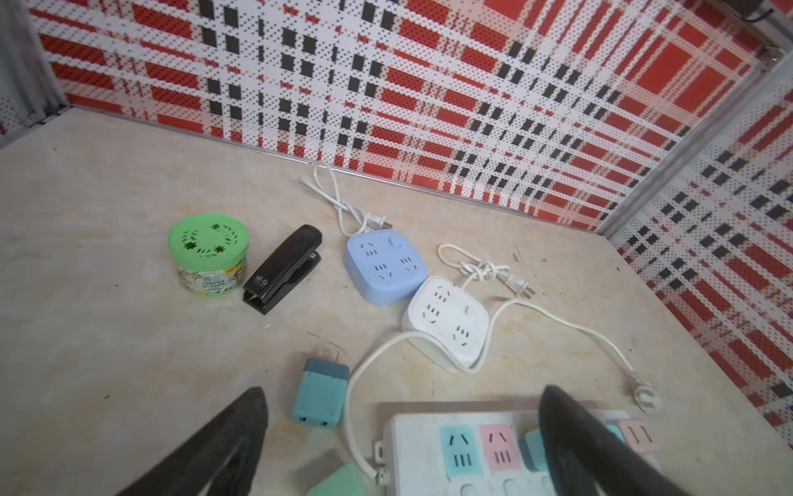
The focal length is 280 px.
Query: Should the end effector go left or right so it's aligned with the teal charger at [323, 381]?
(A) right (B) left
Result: B
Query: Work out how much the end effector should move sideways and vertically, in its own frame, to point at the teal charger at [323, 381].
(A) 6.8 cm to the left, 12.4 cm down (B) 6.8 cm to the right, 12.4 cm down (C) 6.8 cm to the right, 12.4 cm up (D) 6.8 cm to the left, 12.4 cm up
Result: A
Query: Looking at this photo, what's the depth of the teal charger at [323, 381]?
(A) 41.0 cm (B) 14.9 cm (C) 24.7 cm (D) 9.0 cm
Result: C
